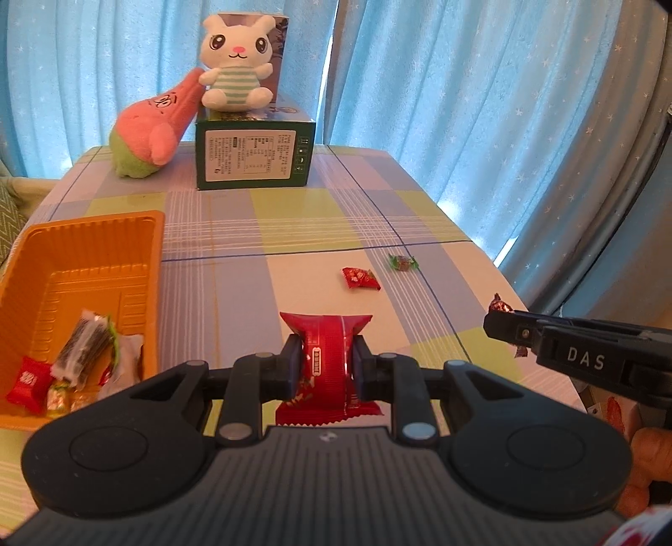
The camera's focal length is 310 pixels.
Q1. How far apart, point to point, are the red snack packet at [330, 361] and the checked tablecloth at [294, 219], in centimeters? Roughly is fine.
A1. My estimate is 39 cm.

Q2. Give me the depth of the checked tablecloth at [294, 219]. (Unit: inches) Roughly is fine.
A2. Somewhere near 20 in.

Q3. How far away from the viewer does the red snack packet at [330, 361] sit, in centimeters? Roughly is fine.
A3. 13 cm from the camera.

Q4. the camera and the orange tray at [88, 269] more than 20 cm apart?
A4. Yes.

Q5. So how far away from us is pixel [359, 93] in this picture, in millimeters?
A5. I'd say 781 mm.

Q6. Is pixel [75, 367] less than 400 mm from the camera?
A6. Yes.

